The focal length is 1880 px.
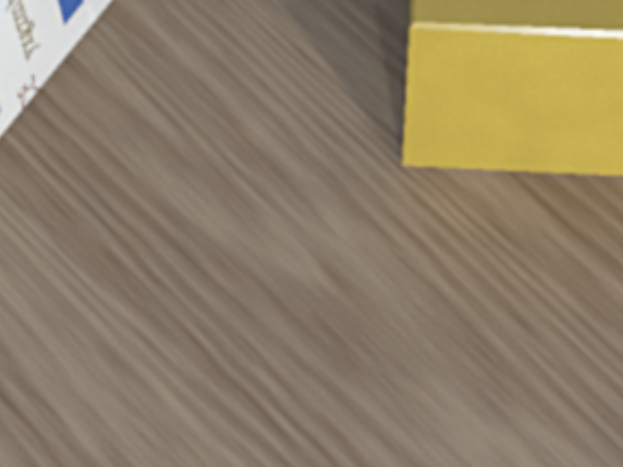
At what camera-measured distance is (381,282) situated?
1.273ft

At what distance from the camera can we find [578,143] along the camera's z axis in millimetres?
385

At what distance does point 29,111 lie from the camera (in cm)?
40.6

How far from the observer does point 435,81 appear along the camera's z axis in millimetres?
365
